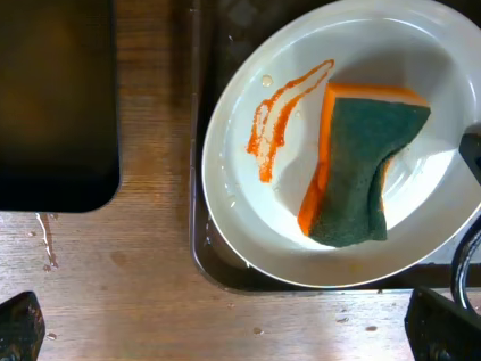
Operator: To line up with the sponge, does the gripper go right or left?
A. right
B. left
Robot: A.
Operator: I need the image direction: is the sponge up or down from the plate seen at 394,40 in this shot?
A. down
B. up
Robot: A.
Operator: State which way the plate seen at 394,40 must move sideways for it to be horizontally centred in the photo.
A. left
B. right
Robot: A.
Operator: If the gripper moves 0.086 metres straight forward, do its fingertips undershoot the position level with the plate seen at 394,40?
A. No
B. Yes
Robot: B.
